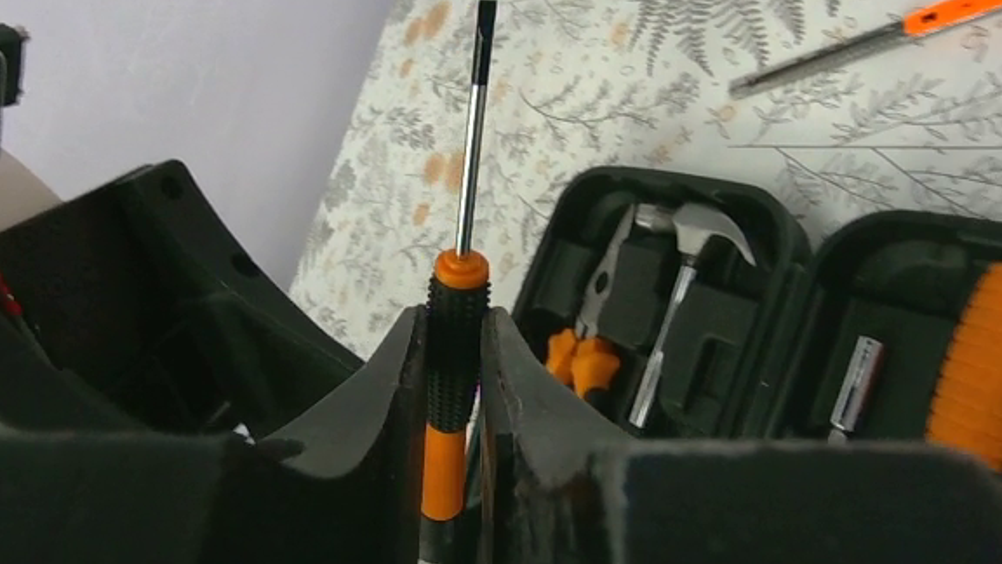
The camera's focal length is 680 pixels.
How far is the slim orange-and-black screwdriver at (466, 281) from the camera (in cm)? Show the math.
True size: about 1.1 cm
Edges: (432, 278), (487, 283)
Size in pixels = sqrt((487 - 432)^2 + (283 - 278)^2) = 55 px
Depth = focal length * true size / size in pixels = 680 * 1.1 / 55 = 13.6 cm
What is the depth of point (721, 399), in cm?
27.6
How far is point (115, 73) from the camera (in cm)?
66.2
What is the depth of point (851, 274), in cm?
24.8
